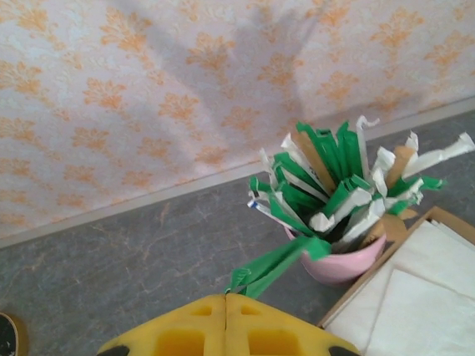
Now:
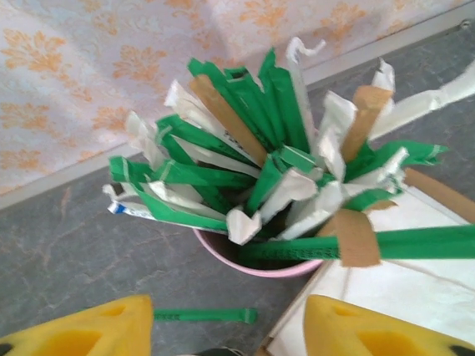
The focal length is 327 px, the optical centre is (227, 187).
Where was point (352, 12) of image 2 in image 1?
[399, 92]
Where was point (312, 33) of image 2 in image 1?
[367, 105]
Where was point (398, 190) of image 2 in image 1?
[418, 203]
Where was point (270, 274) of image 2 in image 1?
[334, 258]
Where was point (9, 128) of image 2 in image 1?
[140, 154]
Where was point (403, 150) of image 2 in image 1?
[421, 180]
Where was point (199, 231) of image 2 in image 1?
[289, 231]
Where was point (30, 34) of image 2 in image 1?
[180, 96]
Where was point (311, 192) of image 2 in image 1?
[369, 199]
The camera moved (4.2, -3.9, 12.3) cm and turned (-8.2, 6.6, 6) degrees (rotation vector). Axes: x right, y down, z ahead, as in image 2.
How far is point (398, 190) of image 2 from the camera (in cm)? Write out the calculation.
Same point in image 1: (418, 203)
Lens distortion: small
With the camera's turn undone = (418, 203) rotated by (8.2, -6.6, -6) degrees = (370, 139)
Parallax in y = 139 - 190 = -51 px
Pixels from centre = 139 - 187 = -48 px
Depth = (focal length * move down - pixels from centre * move ahead) / parallax = (327 * (-3.9) - (-48) * 12.3) / (-51) = (-1275.3 - (-590.4)) / (-51) = -684.9 / (-51) = 13.4 cm
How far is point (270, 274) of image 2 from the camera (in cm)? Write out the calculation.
Same point in image 1: (334, 258)
Lens distortion: small
With the camera's turn undone = (334, 258) rotated by (8.2, -6.6, -6) degrees = (296, 200)
Parallax in y = 200 - 274 = -74 px
Pixels from centre = 200 - 187 = 13 px
Depth = (focal length * move down - pixels from centre * move ahead) / parallax = (327 * (-3.9) - 13 * 12.3) / (-74) = (-1275.3 - 159.9) / (-74) = -1435.2 / (-74) = 19.4 cm
